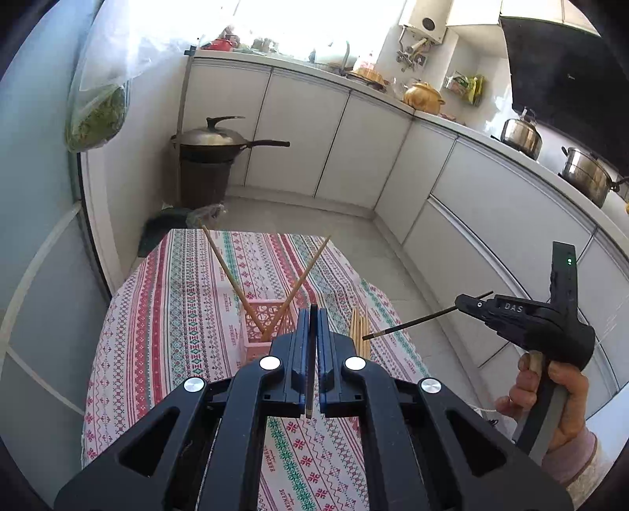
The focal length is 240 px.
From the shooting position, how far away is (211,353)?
347 mm

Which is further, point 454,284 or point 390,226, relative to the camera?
point 390,226

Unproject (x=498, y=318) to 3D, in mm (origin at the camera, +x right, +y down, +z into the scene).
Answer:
(210, 70, 211)

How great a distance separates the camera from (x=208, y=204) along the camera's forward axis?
1001 mm

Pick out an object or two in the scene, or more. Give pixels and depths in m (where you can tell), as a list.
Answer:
- pink basket [265, 320]: 0.349 m
- dark chopstick [313, 366]

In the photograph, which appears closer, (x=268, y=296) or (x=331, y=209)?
(x=268, y=296)

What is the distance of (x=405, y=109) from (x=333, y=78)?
43.9cm

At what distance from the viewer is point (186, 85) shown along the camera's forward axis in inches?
22.82

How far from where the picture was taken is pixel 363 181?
1377 millimetres

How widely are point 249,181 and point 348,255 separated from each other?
0.66 m

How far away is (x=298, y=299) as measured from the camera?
0.49 m

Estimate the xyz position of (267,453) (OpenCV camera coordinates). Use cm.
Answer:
(-6.4, 27.0, 24.6)

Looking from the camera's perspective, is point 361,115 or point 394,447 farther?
point 361,115

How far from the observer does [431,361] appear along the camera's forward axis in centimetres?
78.6

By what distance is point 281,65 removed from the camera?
86.6 centimetres

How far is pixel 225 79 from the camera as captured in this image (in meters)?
0.86

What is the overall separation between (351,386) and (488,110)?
6.177 ft

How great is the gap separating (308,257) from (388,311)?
0.24 metres
